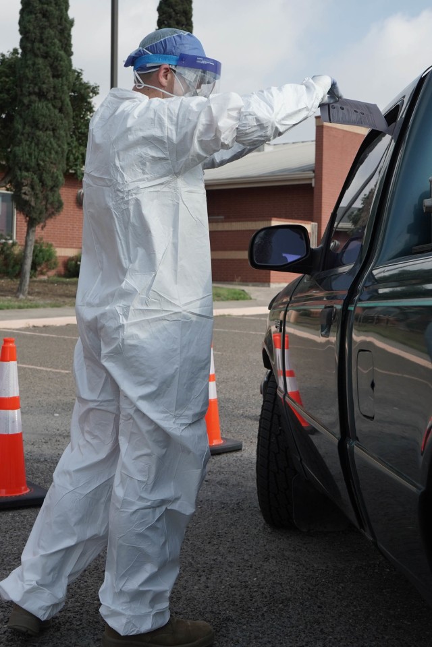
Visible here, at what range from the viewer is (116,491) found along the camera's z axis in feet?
8.30

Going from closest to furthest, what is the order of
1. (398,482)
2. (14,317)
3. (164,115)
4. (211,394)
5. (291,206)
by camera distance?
(398,482)
(164,115)
(211,394)
(14,317)
(291,206)

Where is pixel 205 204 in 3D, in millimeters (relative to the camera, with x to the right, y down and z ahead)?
(-36, -407, 2703)

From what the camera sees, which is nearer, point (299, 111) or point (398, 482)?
point (398, 482)

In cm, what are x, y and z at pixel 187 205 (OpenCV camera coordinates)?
(-9, -39, 259)

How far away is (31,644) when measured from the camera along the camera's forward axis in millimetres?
2699

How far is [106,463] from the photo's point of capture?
2750mm

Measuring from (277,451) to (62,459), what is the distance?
3.97ft

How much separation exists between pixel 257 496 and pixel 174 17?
1919cm

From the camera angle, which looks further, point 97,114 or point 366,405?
point 97,114

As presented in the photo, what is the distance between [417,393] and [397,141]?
94 centimetres

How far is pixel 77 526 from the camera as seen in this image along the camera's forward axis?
272 centimetres

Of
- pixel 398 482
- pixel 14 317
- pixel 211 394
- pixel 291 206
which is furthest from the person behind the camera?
pixel 291 206

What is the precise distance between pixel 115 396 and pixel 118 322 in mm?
303

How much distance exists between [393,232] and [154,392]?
0.88 m

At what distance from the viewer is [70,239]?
997 inches

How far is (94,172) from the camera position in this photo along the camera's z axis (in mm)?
2666

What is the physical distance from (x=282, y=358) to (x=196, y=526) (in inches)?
42.3

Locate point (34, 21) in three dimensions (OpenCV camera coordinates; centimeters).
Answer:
(-390, -650, 1700)

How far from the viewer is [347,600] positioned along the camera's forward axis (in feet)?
10.0

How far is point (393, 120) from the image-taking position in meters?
2.66

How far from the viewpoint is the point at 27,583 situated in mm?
2682

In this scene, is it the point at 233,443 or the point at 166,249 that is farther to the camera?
the point at 233,443
